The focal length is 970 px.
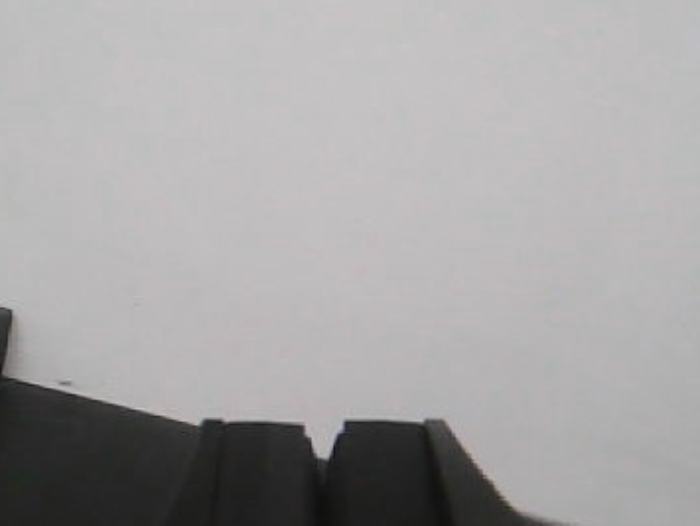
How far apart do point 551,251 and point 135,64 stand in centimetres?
39.1

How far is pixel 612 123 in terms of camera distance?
816mm

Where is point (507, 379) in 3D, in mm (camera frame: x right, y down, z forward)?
(144, 107, 907)

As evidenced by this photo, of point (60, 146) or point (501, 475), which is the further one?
point (501, 475)

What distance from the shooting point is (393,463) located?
0.109 m

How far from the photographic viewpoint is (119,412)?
0.911 meters

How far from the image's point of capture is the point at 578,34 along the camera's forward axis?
2.590 feet

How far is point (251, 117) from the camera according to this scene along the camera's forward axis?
0.818m

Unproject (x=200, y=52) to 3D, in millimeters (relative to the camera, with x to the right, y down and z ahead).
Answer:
(-124, -174, 797)

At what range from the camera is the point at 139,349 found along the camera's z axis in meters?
0.895

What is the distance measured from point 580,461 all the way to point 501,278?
204 millimetres

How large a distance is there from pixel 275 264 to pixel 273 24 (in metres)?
0.212

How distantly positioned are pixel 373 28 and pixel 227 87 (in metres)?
0.130

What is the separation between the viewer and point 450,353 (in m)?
0.898

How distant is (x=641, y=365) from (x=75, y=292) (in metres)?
0.516

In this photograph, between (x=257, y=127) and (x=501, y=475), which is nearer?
(x=257, y=127)

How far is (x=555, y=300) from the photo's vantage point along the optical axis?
2.883ft

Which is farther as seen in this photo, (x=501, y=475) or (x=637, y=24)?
(x=501, y=475)

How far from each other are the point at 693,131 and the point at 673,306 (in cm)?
16.0

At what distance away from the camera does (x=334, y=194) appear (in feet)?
2.768

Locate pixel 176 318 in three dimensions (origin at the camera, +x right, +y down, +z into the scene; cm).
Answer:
(-15.8, 5.0, 88.4)
